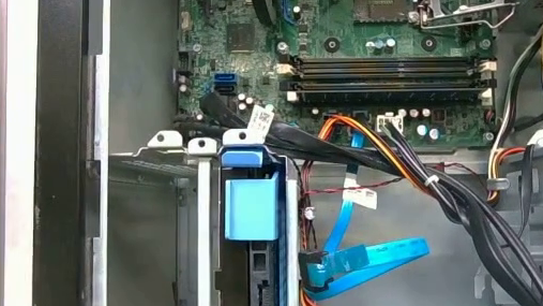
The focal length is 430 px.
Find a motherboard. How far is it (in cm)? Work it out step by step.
Pixel: (302, 14)
Opposite edges: (179, 35), (492, 35)
Apparent span = 492 - 179 = 313 px
Physical span ≈ 24.2 cm
Depth = focal length · physical span / apparent span = 430 · 24.2 / 313 = 33.2 cm
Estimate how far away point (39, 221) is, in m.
0.17
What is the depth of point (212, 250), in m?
0.19
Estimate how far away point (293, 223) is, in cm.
19.5
